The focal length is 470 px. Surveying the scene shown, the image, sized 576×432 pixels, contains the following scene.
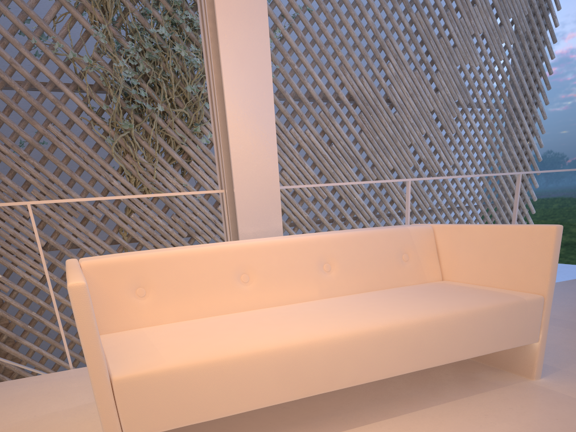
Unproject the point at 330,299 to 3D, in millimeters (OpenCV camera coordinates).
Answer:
(103, 189, 1145)

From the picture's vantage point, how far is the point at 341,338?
0.85 meters

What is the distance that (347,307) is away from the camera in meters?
1.02

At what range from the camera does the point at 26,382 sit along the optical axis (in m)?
1.30

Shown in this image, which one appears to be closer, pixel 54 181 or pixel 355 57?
pixel 54 181

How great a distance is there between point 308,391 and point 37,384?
2.97 feet

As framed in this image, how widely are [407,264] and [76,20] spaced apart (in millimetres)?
2366

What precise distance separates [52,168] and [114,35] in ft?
5.11

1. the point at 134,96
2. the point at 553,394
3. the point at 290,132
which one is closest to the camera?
the point at 553,394

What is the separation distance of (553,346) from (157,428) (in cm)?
115

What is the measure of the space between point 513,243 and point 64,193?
2.36 metres

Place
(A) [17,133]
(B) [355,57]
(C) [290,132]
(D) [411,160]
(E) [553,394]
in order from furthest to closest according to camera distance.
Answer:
(D) [411,160] → (B) [355,57] → (C) [290,132] → (A) [17,133] → (E) [553,394]

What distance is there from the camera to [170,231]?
3.04 meters

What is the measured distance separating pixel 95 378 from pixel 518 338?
34.7 inches

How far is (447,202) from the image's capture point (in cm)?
433

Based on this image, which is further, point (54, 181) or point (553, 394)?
point (54, 181)

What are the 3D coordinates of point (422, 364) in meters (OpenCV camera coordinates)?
(0.28, 0.28, 0.92)

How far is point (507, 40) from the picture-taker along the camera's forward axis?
451cm

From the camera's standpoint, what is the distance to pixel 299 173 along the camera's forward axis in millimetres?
3508

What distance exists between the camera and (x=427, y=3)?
4066mm

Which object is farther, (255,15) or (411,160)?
(411,160)

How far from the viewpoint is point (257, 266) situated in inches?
45.7

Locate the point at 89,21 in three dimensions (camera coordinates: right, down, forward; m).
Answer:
(-1.03, -0.93, 2.99)
